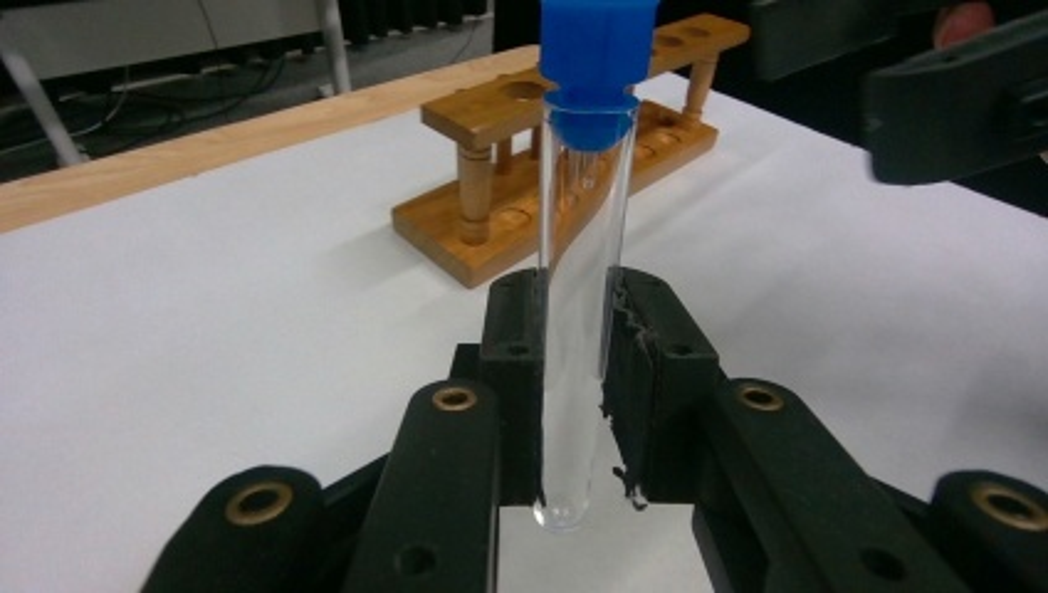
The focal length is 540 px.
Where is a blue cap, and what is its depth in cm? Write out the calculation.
Pixel: (599, 30)
Opposite edges: (542, 72), (646, 76)
Apparent size = √((646 - 542)² + (76 - 72)²) = 104 px
Actual size ≈ 1.2 cm
Depth = focal length · actual size / apparent size = 540 · 1.2 / 104 = 6.2 cm
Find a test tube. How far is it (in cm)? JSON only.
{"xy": [584, 191], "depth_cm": 6.9}
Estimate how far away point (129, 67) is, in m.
1.709
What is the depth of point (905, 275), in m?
0.303
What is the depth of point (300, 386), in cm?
22.3
